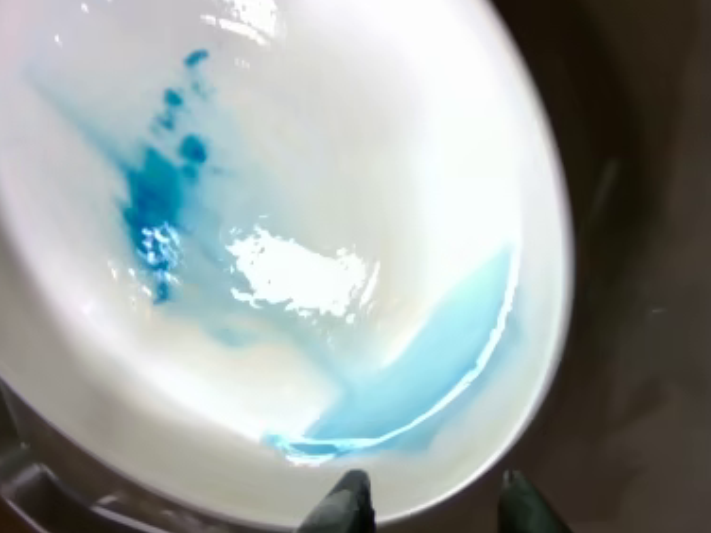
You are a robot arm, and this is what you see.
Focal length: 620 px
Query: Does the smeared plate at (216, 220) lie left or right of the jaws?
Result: left
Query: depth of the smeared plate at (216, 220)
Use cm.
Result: 16.0
